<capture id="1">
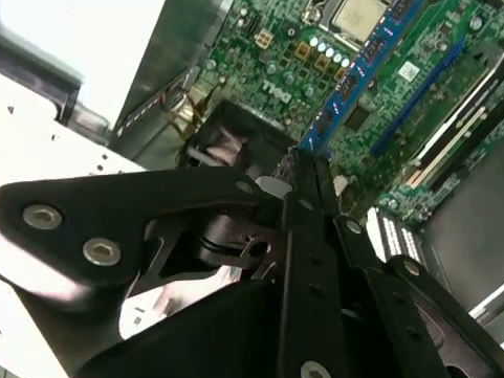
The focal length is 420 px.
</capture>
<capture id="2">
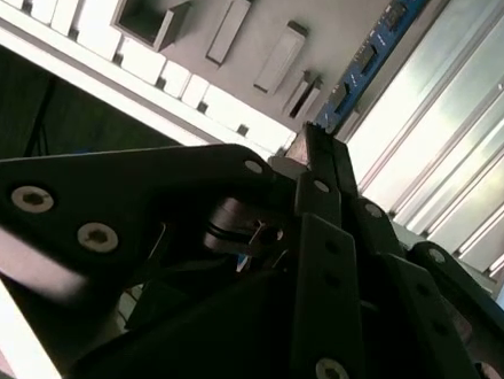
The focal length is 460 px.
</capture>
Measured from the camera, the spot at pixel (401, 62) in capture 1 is 12.8 inches away.
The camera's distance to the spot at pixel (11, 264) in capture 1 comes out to 2.9 inches.
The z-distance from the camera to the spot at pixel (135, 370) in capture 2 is 2.5 inches.
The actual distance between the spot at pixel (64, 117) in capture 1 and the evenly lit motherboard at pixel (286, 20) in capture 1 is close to 7.3 inches.
